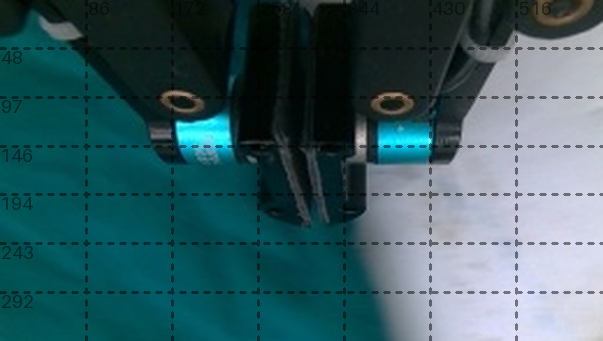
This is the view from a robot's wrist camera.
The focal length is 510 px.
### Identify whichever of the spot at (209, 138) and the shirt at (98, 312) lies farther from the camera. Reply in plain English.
My answer is the shirt at (98, 312).

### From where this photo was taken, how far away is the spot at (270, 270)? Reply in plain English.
0.116 m from the camera.

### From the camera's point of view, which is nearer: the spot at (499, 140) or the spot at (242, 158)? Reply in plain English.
That would be the spot at (242, 158).

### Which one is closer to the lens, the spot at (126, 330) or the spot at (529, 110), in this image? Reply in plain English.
Closer: the spot at (529, 110)

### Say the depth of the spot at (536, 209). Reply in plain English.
Roughly 0.117 m.

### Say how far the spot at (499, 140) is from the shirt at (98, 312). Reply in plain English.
I'd say 0.112 m.

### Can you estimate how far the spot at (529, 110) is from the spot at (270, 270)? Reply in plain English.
It comes to 0.070 m.

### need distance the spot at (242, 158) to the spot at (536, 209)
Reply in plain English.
It comes to 0.074 m.

